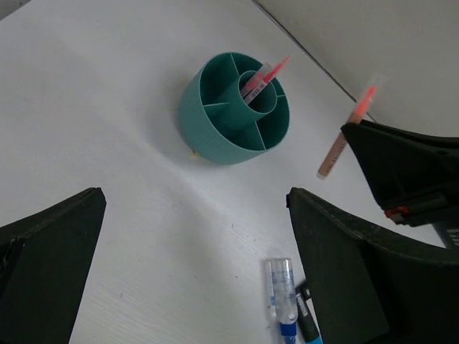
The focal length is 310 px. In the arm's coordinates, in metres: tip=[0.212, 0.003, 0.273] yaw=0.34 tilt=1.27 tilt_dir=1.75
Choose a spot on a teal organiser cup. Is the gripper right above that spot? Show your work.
Teal organiser cup: at (229, 130)
Spot straight below the gripper: (105, 241)
Error right in the image ≈ 0.149 m
Error up in the image ≈ 0.154 m
Image right, in the arm's axes = (cos(yaw), sin(yaw)) = (cos(0.34), sin(0.34)) = (0.943, 0.333)
Image up, in the arm's axes = (-sin(yaw), cos(yaw)) = (-0.333, 0.943)
Move = error right × image right + error up × image up = 0.149 × (0.943, 0.333) + 0.154 × (-0.333, 0.943) = (0.089, 0.195) m
New position = tip + move = (0.212, 0.003) + (0.089, 0.195) = (0.301, 0.198) m
Distance to move = √(0.089² + 0.195²) = 0.214 m
Lined up (within 0.02 m)? 0.214 ≥ 0.02, so no
